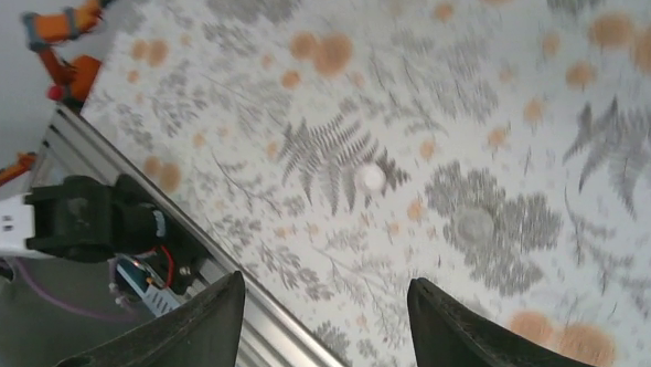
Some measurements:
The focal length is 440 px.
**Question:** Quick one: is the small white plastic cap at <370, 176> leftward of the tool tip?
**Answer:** no

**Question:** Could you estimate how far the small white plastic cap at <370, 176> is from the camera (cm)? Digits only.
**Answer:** 43.6

